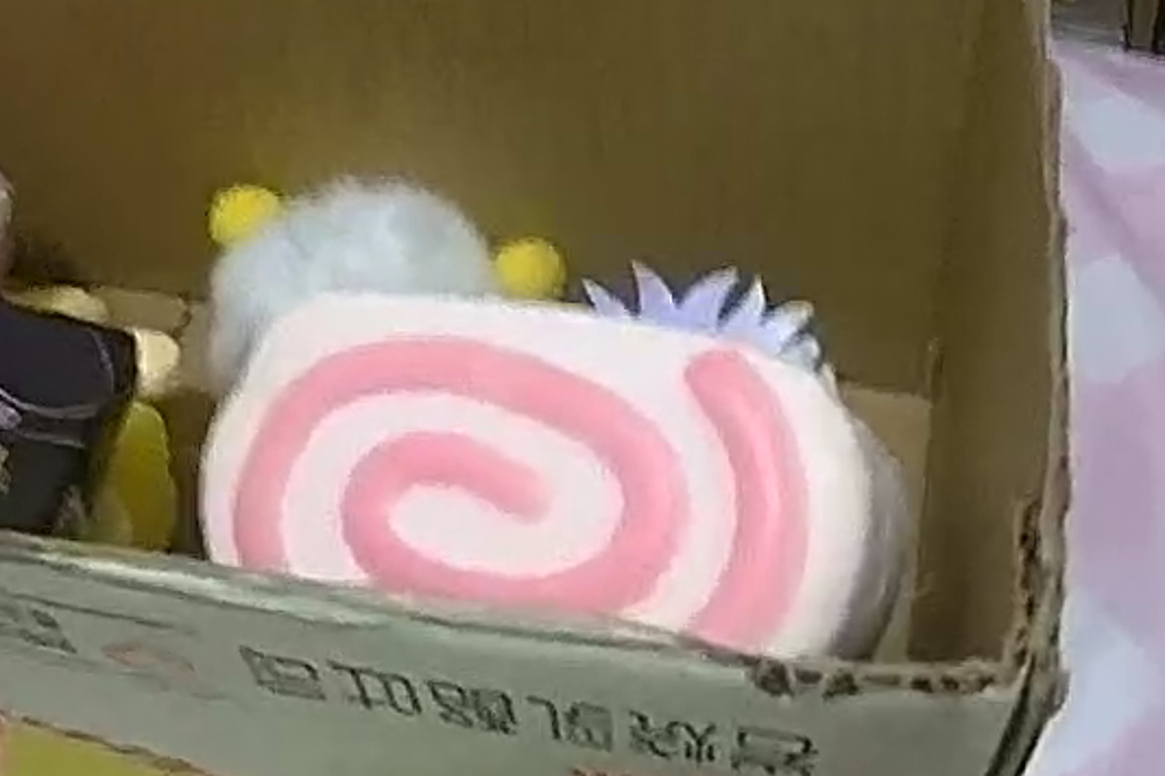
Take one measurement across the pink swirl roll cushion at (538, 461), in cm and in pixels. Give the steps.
Real size: about 8.0 cm
Opposite edges: (217, 414), (901, 515)
Size in the image = sqrt((901 - 217)^2 + (515 - 414)^2) = 691 px
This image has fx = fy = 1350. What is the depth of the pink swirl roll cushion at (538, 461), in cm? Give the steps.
Distance = focal length * real size / size in the image = 1350 * 8.0 / 691 = 15.6 cm
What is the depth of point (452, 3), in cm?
22.7
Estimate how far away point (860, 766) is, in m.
0.12
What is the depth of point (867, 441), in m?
0.14
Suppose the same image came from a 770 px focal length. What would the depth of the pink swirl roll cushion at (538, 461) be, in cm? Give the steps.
Distance = focal length * real size / size in the image = 770 * 8.0 / 691 = 8.9 cm
